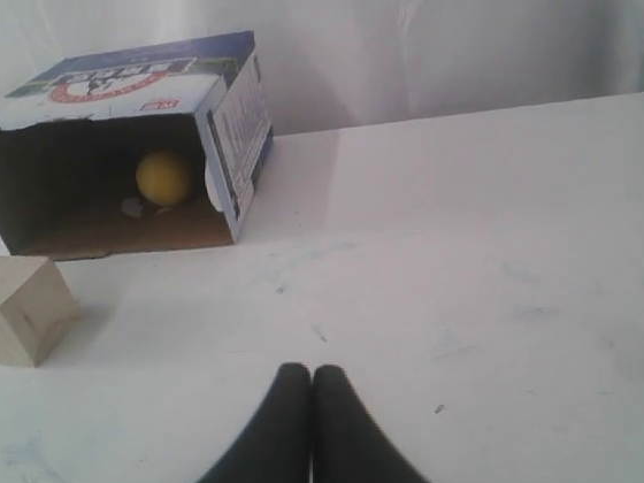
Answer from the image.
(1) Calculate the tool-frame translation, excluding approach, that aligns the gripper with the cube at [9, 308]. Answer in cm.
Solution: 21.6 centimeters left; 11.3 centimeters down.
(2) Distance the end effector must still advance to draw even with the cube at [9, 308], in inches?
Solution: 11.0 inches.
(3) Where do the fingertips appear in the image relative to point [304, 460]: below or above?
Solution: Above.
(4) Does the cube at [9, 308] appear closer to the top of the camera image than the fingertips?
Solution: Yes.
